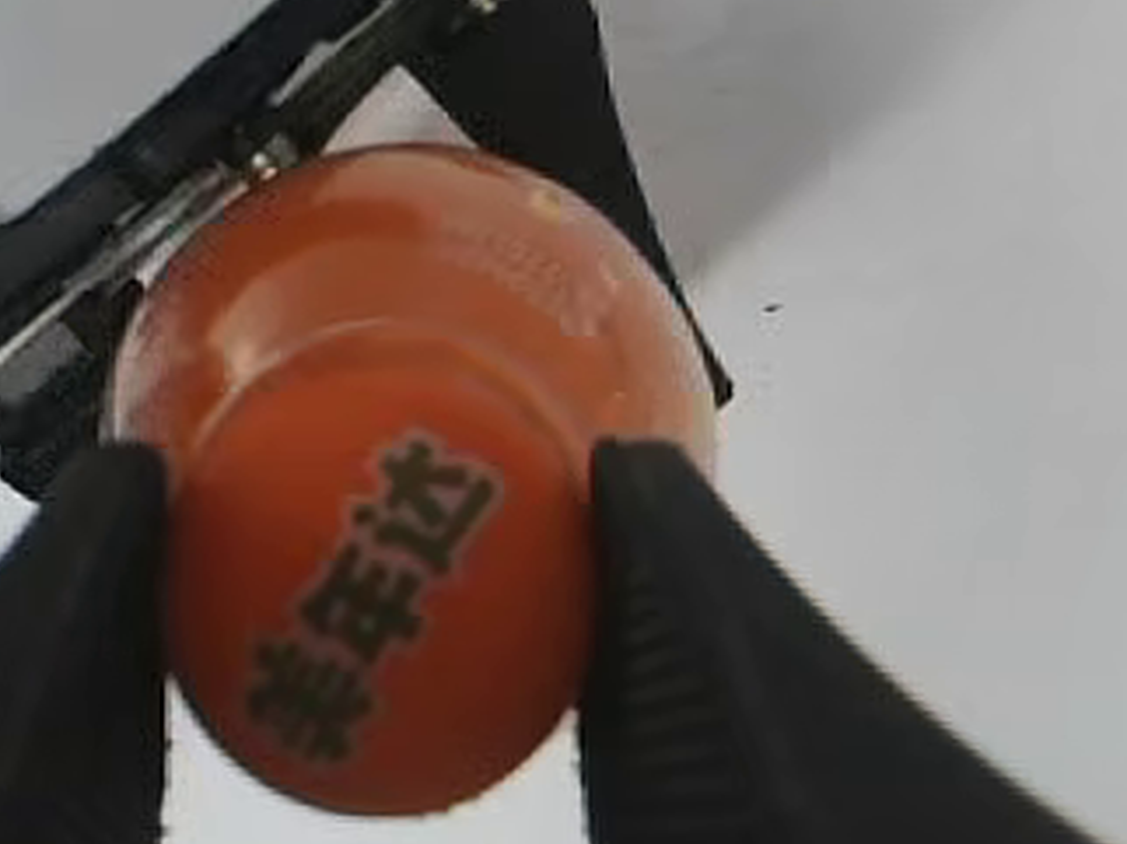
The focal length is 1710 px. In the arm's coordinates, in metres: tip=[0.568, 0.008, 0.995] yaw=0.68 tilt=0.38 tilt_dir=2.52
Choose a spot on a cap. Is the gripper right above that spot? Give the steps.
Cap: pixel (376, 562)
Going straight down, the gripper lands at: (383, 579)
Offset right in the picture: about 0.002 m
Offset up in the picture: about 0.005 m
Picture right, in the arm's axes = (cos(yaw), sin(yaw)) = (cos(0.68), sin(0.68)) = (0.778, 0.629)
Picture up, in the arm's axes = (-sin(yaw), cos(yaw)) = (-0.629, 0.778)
Move = offset right * picture right + offset up * picture up = 0.002 * (0.778, 0.629) + 0.005 * (-0.629, 0.778) = (-0.002, 0.005) m
Goal = tip + move = (0.568, 0.008) + (-0.002, 0.005) = (0.566, 0.013) m
Length of the move = sqrt((-0.002)^2 + 0.005^2) = 0.005 m
Lined up (within 0.02 m)? 0.005 < 0.02, so yes
